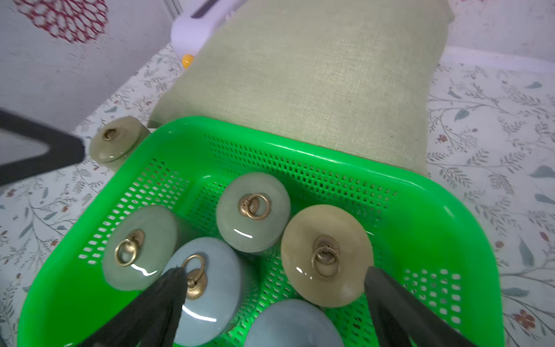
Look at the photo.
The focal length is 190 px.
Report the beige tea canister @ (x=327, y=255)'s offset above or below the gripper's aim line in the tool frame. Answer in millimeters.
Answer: 41 mm down
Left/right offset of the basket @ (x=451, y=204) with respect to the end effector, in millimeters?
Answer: 154 mm to the right
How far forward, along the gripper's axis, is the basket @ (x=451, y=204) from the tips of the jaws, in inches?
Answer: 3.1 in
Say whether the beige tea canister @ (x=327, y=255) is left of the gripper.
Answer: no
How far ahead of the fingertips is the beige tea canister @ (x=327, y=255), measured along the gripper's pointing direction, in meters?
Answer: 0.050 m
